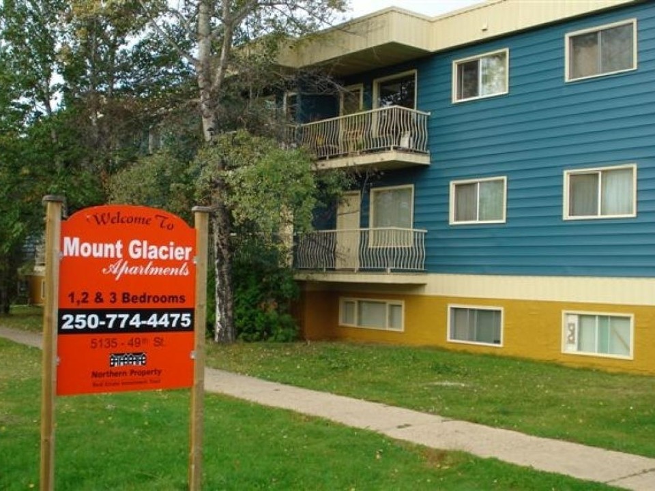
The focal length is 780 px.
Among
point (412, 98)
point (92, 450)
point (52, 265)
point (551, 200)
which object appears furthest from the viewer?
point (412, 98)

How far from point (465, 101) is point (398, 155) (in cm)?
201

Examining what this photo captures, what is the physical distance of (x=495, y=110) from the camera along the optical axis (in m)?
17.5

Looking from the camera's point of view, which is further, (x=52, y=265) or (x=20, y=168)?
(x=20, y=168)

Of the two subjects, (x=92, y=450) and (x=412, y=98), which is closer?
(x=92, y=450)

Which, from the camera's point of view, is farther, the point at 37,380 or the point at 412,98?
the point at 412,98

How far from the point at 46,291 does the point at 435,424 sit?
525 centimetres

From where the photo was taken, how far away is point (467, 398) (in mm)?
11113

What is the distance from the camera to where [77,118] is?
22542 mm

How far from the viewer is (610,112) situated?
15.4 m

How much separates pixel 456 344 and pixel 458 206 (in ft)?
10.6

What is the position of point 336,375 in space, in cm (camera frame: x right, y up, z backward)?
(15, -221, -1330)

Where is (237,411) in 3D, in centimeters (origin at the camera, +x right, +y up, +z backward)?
(-111, -206, -972)

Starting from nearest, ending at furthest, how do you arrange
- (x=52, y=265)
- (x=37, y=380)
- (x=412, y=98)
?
(x=52, y=265)
(x=37, y=380)
(x=412, y=98)

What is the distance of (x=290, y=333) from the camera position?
1917cm

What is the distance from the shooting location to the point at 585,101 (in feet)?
51.8

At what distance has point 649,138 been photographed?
14.7 meters

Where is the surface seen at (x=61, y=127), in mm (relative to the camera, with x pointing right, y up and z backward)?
(-7605, 3360, -22421)

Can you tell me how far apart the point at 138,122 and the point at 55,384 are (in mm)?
15605

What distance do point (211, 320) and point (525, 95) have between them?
9193 millimetres

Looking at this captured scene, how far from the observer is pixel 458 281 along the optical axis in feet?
59.5

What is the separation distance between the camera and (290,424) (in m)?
8.97

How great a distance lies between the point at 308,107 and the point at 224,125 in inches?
148
